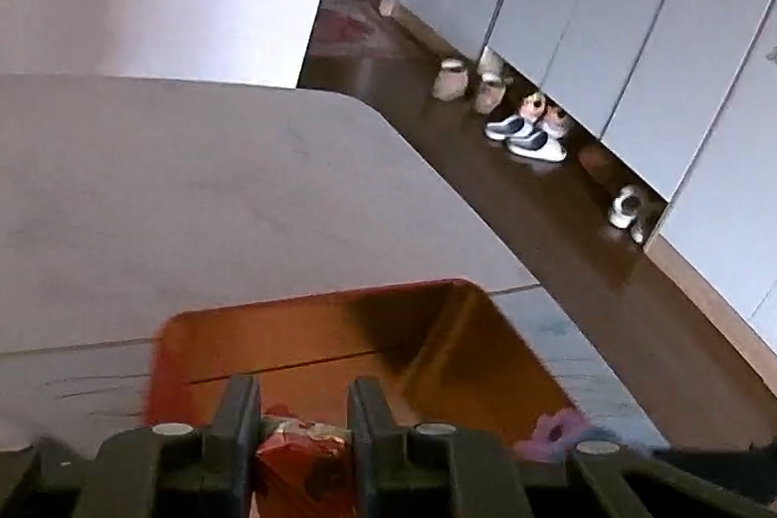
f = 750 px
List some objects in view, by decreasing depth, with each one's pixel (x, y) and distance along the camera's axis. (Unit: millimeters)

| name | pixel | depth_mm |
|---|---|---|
| white shoe | [523, 123] | 2477 |
| white shoe | [542, 145] | 2426 |

